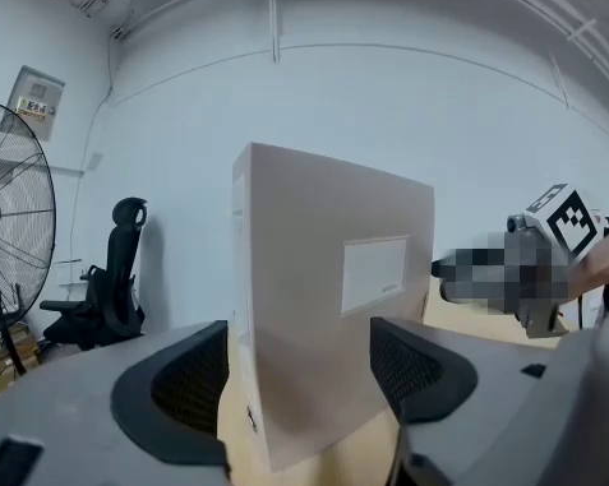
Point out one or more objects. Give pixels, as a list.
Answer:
- box [332, 311]

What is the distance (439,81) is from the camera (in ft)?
2.605

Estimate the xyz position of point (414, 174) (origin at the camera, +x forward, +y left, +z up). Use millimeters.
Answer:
(881, -567, 345)

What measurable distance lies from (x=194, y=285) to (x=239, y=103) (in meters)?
1.140

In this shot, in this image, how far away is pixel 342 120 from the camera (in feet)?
2.920

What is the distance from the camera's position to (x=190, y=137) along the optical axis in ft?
3.228

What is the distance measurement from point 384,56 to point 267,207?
140.2 centimetres

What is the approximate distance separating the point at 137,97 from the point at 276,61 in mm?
1204

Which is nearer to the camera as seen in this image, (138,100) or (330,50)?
(330,50)

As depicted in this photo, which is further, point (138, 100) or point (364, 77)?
point (138, 100)

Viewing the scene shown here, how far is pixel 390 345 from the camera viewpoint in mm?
71

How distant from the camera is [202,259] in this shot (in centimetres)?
106.2

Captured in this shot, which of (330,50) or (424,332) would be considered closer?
(424,332)

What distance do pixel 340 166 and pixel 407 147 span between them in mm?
1027

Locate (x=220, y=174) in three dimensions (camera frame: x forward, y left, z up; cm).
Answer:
(99.2, 47.8, 38.8)

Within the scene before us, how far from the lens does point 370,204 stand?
11.9 cm

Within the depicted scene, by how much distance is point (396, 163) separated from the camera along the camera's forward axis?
34.93 inches

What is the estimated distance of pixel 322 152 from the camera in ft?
3.017
